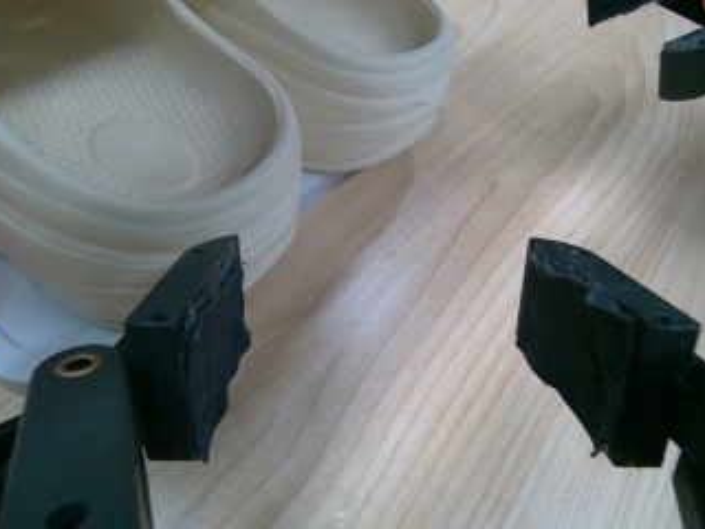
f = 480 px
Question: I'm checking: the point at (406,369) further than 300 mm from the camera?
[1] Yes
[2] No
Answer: [2] No

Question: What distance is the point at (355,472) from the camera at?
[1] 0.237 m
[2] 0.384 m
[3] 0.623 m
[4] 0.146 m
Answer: [4] 0.146 m

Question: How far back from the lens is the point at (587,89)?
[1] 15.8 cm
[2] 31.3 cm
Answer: [2] 31.3 cm

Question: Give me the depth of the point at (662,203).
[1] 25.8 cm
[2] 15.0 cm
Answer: [1] 25.8 cm

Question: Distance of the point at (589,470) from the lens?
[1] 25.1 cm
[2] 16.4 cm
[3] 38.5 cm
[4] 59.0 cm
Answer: [2] 16.4 cm

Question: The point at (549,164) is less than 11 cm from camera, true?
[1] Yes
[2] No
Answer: [2] No

